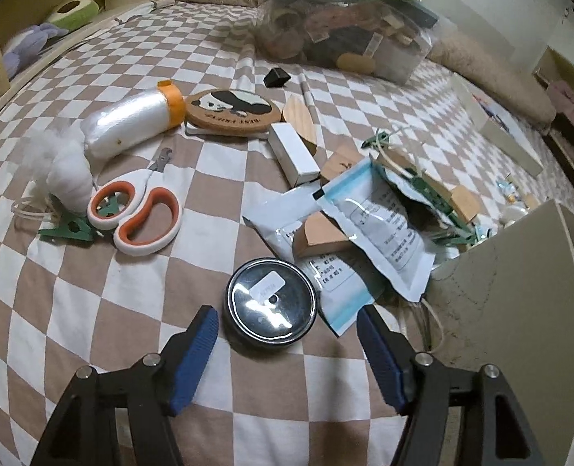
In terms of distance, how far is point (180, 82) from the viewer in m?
0.25

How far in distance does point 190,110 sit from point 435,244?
0.814 feet

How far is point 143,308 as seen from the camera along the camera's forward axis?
0.376 ft

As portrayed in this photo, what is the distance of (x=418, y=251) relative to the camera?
15.9 centimetres

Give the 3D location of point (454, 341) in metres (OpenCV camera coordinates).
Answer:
(0.108, 0.068, 0.123)

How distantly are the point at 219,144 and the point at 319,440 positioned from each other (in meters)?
0.23

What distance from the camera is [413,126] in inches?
12.66

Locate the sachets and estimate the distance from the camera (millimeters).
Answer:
(369, 234), 153 millimeters

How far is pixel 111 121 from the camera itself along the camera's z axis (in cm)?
13.8

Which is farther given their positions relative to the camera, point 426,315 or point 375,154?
point 375,154

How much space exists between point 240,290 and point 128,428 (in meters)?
0.10

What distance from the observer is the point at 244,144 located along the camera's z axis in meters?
0.21

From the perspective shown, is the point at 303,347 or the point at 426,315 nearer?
the point at 303,347

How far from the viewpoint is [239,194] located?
0.18m

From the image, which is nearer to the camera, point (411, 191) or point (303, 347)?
point (303, 347)

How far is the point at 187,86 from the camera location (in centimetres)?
24.8

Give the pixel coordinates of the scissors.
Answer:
(135, 218)

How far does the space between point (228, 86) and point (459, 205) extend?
30.8cm

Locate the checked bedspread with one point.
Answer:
[63,312]

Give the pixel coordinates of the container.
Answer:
[533, 312]

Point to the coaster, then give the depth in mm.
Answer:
(232, 113), 212 mm

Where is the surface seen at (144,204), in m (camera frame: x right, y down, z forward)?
(-0.090, -0.019, 0.138)

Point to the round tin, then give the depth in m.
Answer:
(270, 302), 0.122 m
